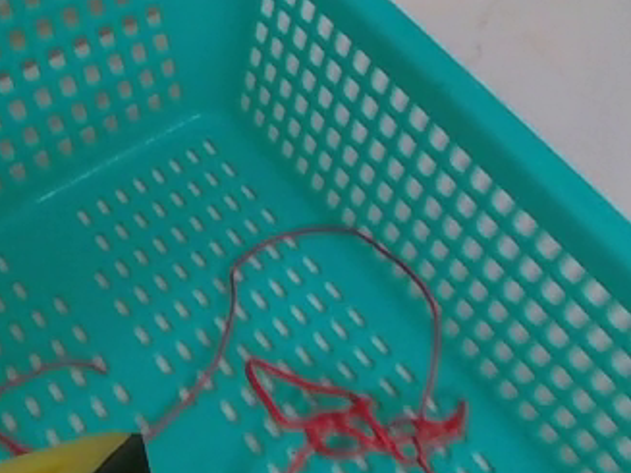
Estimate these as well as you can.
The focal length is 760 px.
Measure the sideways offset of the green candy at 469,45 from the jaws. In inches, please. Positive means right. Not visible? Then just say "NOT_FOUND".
NOT_FOUND
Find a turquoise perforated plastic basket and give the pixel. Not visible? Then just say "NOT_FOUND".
550,288
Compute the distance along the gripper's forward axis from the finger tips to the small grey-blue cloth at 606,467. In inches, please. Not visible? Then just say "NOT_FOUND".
NOT_FOUND
